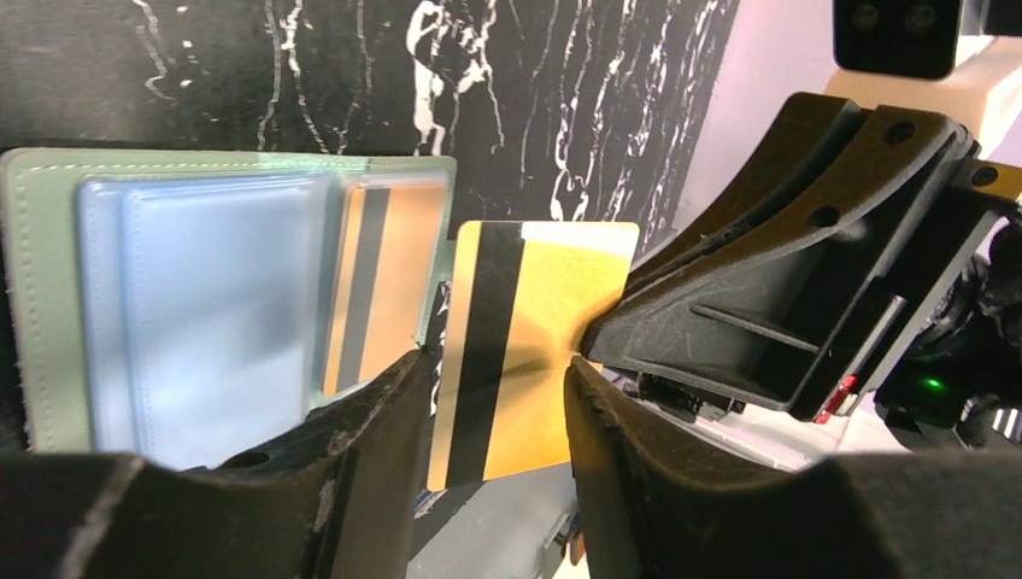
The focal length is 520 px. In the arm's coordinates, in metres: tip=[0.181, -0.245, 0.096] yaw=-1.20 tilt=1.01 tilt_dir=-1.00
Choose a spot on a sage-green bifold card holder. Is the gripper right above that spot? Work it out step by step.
Sage-green bifold card holder: pixel (80, 193)
Spot straight below the gripper: (493, 356)
Error right in the picture ≈ -0.048 m
Error up in the picture ≈ 0.051 m
Picture right, in the arm's axes = (cos(yaw), sin(yaw)) = (cos(-1.20), sin(-1.20)) = (0.362, -0.932)
Picture up, in the arm's axes = (-sin(yaw), cos(yaw)) = (0.932, 0.362)
Move = error right × picture right + error up × picture up = -0.048 × (0.362, -0.932) + 0.051 × (0.932, 0.362) = (0.030, 0.063) m
New position = tip + move = (0.181, -0.245) + (0.030, 0.063) = (0.211, -0.182) m
Distance to move = √(0.030² + 0.063²) = 0.070 m
Lined up (within 0.02 m)? 0.070 ≥ 0.02, so no
